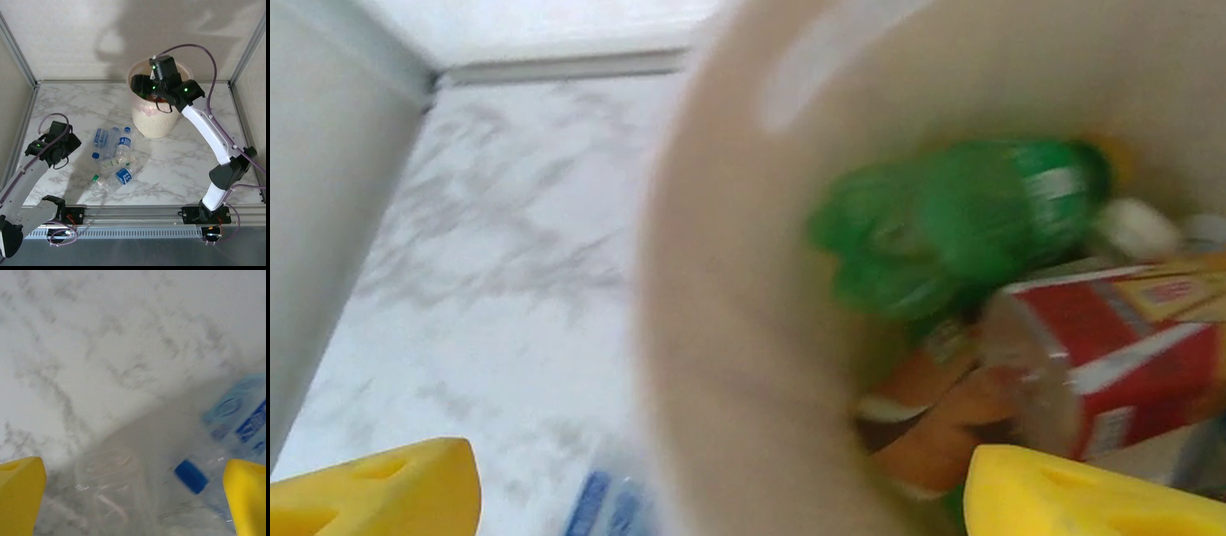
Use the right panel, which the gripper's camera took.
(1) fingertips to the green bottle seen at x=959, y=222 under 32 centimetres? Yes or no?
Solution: yes
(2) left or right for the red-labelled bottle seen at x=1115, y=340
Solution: It's right for the red-labelled bottle seen at x=1115, y=340.
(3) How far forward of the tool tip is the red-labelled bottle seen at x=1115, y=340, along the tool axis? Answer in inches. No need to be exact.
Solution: Estimated 4 inches.
